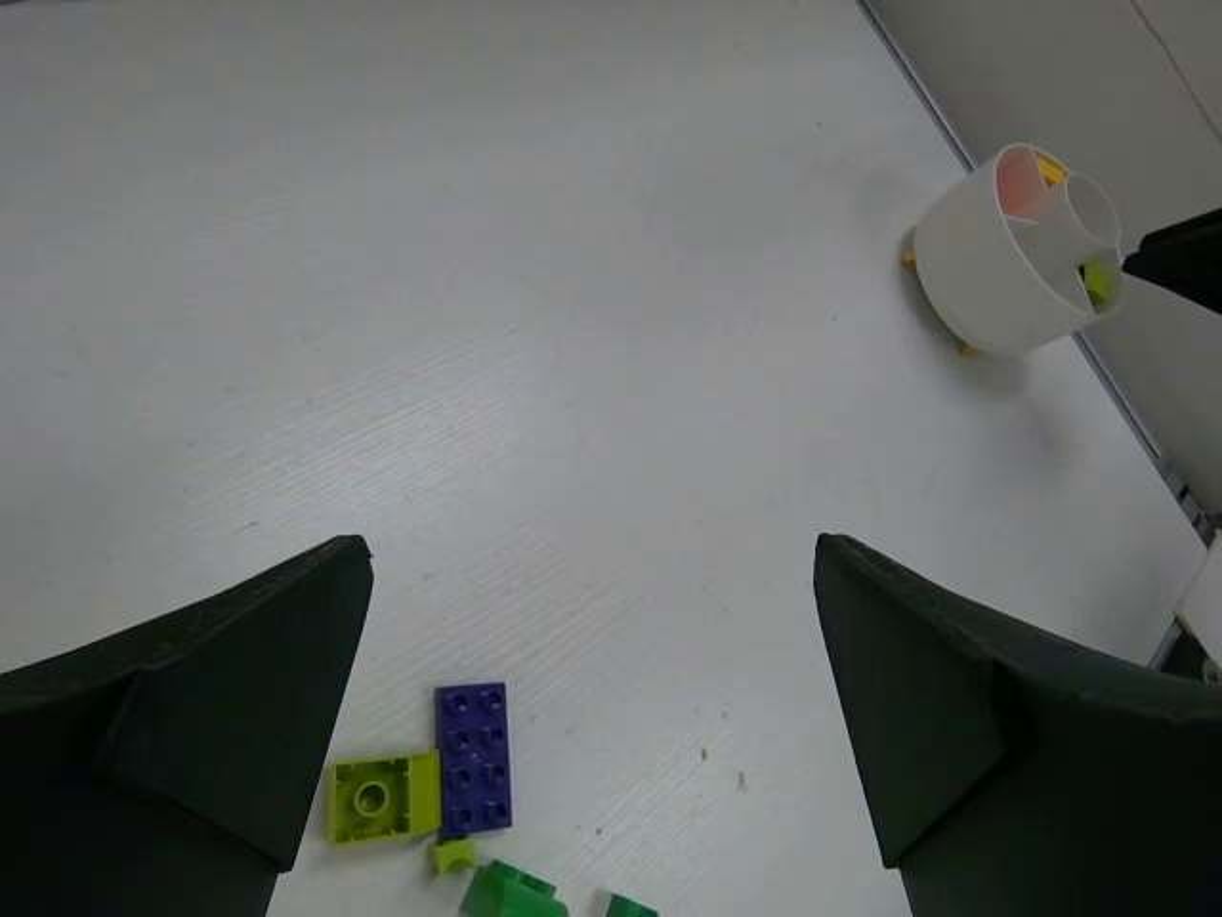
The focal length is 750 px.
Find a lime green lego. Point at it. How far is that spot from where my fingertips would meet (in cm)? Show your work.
Where the fingertips would meet: pixel (587, 550), depth ≈ 14.9 cm
Lime green lego: pixel (384, 797), depth ≈ 30.3 cm
Ahead = object depth - fingertip depth = 30.3 - 14.9 = 15.4 cm
Right of the fingertips ≈ -8.9 cm
Down from the fingertips ≈ 11.8 cm
Straight-line distance = √(ahead² + right² + down²) = √(15.4² + (-8.9)² + 11.8²) = 21.3 cm
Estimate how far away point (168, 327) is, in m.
0.34
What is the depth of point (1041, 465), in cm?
61.6
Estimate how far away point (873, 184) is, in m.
0.63
